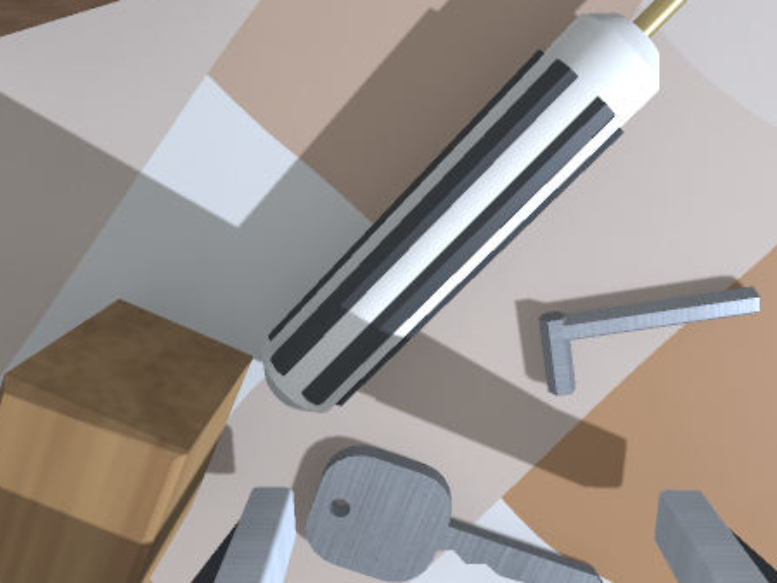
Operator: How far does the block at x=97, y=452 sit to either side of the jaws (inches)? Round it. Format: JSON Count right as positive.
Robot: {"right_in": -2}
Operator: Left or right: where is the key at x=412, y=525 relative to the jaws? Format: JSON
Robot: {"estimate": "left"}
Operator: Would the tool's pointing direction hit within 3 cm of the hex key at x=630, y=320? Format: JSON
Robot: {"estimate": false}
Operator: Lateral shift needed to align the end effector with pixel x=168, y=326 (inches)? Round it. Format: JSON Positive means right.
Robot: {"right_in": -2}
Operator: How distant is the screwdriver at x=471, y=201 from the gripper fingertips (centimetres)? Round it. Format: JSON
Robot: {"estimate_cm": 6}
